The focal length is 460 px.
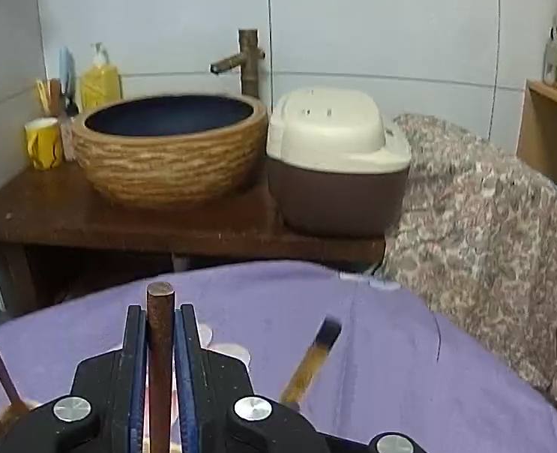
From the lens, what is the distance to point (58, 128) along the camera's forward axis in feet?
3.18

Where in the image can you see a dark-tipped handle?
(316, 353)

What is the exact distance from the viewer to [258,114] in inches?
32.84

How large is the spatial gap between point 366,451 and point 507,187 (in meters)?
0.72

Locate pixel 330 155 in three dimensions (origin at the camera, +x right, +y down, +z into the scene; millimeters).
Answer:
(75, -98, 644)

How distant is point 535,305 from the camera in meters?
0.77

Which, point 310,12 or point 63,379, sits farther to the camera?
point 310,12

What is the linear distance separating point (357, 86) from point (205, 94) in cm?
36.9

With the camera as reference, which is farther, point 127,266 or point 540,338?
point 127,266

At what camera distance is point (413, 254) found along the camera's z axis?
0.75 metres

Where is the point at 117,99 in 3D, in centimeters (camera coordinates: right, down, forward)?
(-38.6, -31.3, 104.8)

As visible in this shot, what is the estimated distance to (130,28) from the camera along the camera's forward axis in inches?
39.44

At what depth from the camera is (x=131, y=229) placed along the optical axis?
0.73 meters

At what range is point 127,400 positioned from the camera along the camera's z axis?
0.08 meters

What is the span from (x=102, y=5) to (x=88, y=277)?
2.195 feet

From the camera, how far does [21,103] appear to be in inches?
37.04

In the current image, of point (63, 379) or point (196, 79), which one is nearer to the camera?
point (63, 379)

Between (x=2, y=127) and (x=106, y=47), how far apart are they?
13.07 inches
